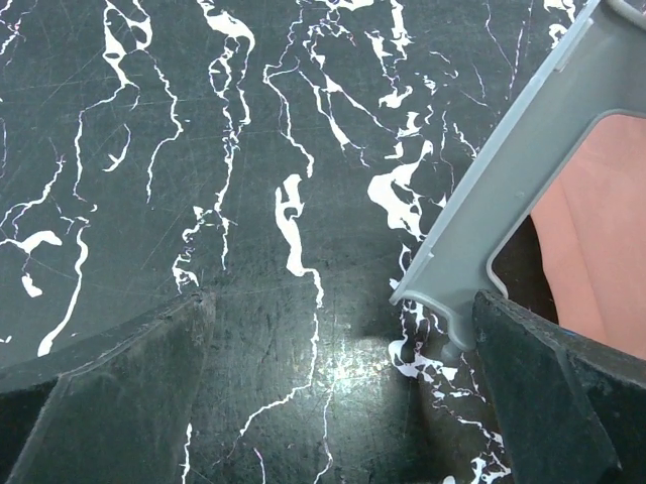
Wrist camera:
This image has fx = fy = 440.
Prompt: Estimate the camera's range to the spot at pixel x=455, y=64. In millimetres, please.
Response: 254

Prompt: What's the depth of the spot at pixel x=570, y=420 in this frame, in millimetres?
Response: 82

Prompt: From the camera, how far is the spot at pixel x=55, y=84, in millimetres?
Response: 226

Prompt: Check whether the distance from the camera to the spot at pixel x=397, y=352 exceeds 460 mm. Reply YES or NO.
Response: NO

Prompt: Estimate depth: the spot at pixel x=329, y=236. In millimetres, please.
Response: 204

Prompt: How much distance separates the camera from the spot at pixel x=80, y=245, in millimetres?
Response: 194

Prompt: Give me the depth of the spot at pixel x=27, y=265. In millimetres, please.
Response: 189

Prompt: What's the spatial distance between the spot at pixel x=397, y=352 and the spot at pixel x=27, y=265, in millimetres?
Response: 160

